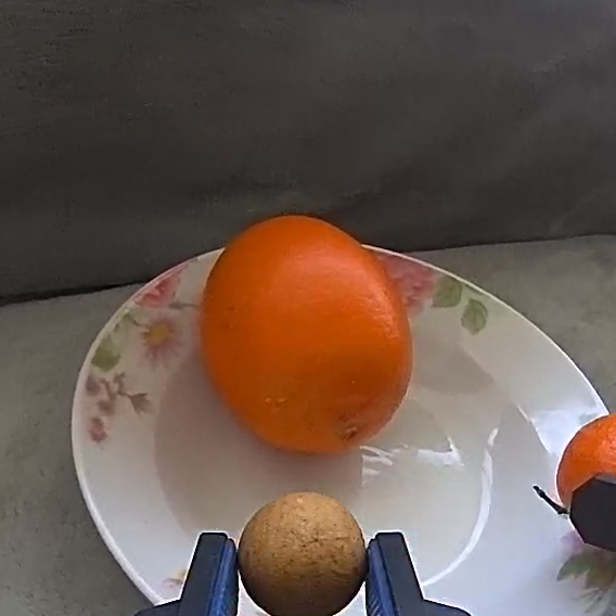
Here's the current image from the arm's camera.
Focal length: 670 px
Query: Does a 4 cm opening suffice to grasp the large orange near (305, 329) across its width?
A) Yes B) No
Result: B) No
